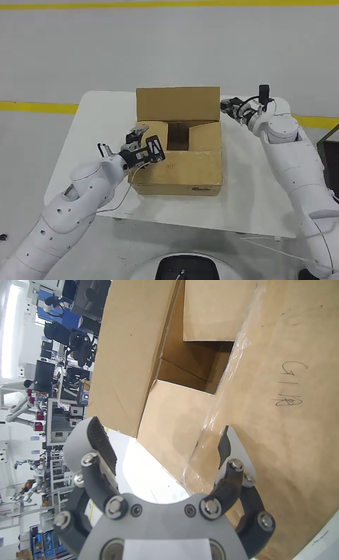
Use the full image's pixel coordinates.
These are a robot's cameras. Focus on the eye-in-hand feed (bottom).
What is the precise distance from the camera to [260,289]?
104 mm

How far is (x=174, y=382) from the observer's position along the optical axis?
0.236 metres

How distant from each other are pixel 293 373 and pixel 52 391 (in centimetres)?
354.5

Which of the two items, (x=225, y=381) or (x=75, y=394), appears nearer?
(x=225, y=381)

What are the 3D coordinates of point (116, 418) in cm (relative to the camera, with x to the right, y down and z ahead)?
(-9.4, -0.6, 24.4)

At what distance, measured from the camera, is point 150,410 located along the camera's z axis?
0.210m

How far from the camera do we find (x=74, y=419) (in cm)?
295.8

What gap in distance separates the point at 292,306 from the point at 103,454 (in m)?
0.189

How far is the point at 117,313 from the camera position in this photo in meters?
0.202

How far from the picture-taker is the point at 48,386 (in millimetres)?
2647

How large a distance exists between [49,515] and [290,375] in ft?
20.566

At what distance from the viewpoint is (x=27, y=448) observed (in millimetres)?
4196

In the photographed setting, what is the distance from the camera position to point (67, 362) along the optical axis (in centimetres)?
297.5

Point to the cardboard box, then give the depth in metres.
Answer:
[265, 346], 0.101 metres

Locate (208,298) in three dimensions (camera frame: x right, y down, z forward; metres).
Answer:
(0.059, -0.165, 0.159)

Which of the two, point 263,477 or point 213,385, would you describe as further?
point 213,385
